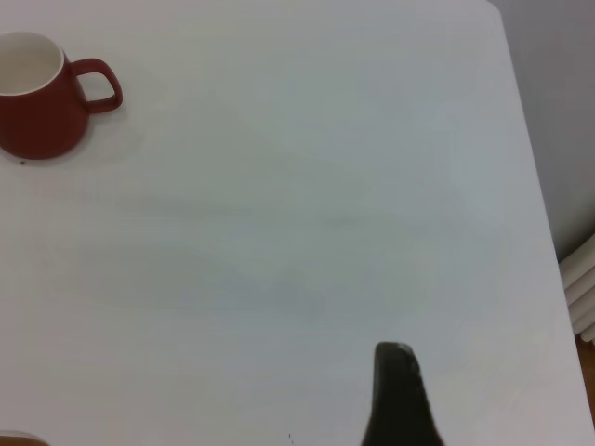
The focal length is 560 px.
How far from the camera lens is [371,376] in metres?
0.469

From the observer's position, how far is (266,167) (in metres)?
0.565

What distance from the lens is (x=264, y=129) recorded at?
58.9cm

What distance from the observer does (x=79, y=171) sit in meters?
0.542

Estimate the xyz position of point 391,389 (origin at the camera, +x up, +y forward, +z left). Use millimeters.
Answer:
(-29, 102, -18)

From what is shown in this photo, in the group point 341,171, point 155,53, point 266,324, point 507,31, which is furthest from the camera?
point 507,31

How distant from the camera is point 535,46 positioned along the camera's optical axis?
766mm

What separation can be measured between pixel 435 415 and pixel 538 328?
129 mm

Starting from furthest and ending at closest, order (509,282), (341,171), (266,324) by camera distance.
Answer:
(341,171) → (509,282) → (266,324)

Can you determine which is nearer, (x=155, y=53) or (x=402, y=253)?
(x=402, y=253)

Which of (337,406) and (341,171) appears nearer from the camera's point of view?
(337,406)

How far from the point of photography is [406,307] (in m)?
0.503

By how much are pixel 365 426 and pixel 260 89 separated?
1.189 ft

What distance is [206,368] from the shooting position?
18.08 inches

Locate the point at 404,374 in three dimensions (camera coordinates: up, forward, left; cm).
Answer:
(-2.8, 10.8, -2.1)

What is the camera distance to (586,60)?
0.785 meters

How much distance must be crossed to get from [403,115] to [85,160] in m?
0.333

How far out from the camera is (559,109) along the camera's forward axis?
865mm

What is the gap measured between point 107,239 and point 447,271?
12.25 inches

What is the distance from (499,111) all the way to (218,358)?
41.1 centimetres

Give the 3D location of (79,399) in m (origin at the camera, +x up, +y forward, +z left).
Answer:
(-0.132, 0.438, 0.164)

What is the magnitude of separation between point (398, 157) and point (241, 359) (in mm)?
266

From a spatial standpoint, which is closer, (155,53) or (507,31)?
(155,53)
